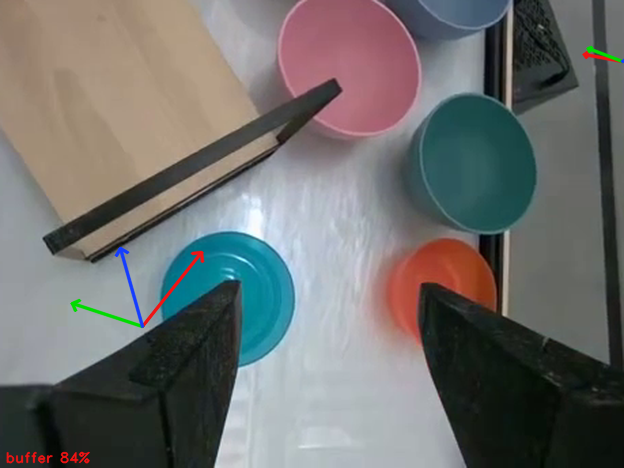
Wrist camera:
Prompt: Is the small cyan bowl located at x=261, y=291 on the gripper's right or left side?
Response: left

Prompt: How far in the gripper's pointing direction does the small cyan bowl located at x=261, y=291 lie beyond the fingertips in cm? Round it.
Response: 29

